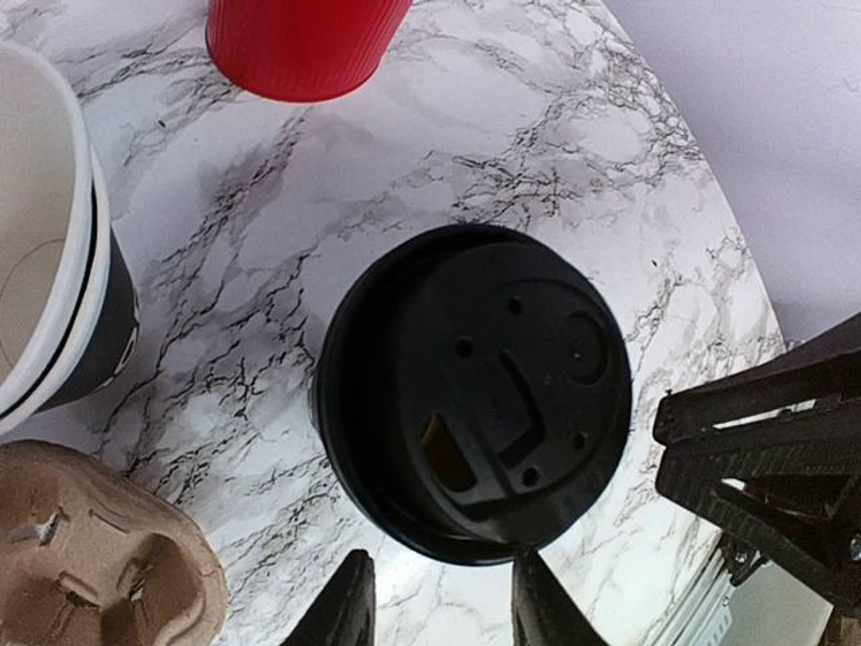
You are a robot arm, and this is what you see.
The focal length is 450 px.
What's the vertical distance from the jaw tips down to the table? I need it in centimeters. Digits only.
11.5
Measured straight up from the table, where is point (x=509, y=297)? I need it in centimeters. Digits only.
12.1
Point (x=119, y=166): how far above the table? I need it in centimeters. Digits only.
0.0
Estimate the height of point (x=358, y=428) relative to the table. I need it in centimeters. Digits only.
11.0
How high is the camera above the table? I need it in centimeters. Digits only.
20.4
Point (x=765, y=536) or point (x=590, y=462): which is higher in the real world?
point (x=765, y=536)
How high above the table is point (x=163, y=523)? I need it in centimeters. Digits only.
4.6
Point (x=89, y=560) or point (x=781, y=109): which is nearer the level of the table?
point (x=89, y=560)
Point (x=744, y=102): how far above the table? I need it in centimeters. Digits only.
5.3
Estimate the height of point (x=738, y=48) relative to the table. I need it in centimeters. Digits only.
7.8
